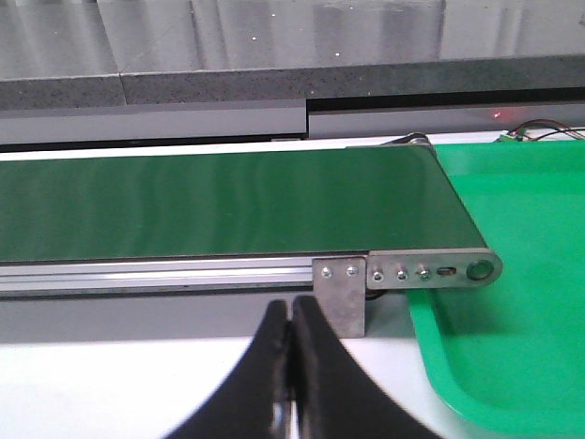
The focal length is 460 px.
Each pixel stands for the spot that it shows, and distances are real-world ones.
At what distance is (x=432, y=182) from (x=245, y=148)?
11.49 inches

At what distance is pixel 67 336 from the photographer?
334 millimetres

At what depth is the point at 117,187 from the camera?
370 millimetres

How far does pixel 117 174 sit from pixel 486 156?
0.365 m

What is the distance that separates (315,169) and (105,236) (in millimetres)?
169

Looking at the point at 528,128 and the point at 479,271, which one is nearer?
the point at 479,271

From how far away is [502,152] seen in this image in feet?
1.594

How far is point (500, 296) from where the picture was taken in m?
0.342

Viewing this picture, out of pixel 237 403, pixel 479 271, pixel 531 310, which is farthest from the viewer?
pixel 531 310

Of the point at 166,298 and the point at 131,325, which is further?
the point at 166,298

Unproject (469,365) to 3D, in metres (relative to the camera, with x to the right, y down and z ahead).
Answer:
(0.110, 0.091, 0.295)

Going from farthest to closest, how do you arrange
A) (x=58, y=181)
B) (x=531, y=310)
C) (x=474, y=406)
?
(x=58, y=181)
(x=531, y=310)
(x=474, y=406)

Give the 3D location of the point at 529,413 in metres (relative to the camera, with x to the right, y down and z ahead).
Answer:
(0.116, 0.095, 0.233)

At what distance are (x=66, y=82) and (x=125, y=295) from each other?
316 millimetres

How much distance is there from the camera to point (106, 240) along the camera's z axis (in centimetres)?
30.8

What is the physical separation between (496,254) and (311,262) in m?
0.111

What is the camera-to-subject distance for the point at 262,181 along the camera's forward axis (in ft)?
1.206

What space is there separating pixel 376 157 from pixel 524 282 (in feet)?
0.492

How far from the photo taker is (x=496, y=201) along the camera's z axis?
45.2 cm

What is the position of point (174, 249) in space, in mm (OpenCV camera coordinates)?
(-76, 19, 297)

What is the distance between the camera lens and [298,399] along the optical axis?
9.5 centimetres

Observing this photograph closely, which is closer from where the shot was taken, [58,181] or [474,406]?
[474,406]

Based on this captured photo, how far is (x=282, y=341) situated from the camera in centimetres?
9.1
